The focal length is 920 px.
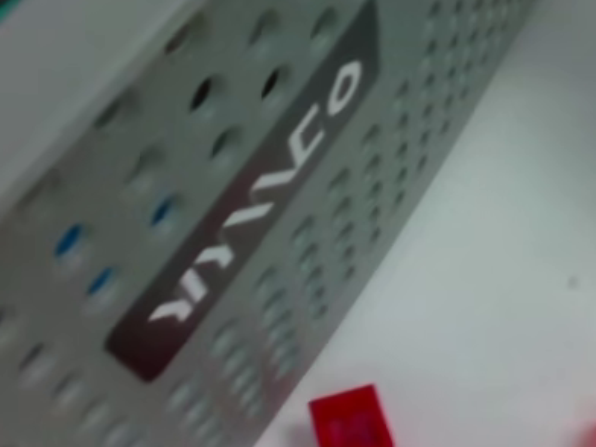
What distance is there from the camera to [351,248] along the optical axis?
0.592 feet

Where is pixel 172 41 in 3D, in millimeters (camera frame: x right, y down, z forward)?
(-11, -17, 85)

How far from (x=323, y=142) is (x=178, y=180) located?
3.7 centimetres

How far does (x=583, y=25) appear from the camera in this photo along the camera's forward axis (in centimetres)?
25.9

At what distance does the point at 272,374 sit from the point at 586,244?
3.77 inches

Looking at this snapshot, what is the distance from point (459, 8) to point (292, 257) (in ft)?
0.185

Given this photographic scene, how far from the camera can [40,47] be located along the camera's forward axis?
0.221ft

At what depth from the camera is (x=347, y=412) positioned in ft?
0.674

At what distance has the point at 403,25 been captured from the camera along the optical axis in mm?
140

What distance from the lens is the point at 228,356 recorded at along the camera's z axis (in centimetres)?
15.1

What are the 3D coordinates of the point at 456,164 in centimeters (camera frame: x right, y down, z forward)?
(4.2, -1.5, 24.2)

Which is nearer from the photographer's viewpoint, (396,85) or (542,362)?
(396,85)

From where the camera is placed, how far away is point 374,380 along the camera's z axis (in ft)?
0.717

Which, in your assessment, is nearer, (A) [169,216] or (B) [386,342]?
(A) [169,216]

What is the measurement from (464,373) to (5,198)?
0.556 feet

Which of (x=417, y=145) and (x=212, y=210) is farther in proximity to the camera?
(x=417, y=145)

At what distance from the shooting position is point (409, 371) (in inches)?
8.61

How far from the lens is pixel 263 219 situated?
0.129 m

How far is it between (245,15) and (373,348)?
0.457 ft

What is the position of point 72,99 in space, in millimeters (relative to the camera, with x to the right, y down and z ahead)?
(-16, -9, 65)

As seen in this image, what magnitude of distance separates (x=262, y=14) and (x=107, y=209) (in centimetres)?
2.6

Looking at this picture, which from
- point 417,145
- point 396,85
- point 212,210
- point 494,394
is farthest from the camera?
point 494,394

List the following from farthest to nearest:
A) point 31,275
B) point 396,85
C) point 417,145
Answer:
point 417,145 → point 396,85 → point 31,275
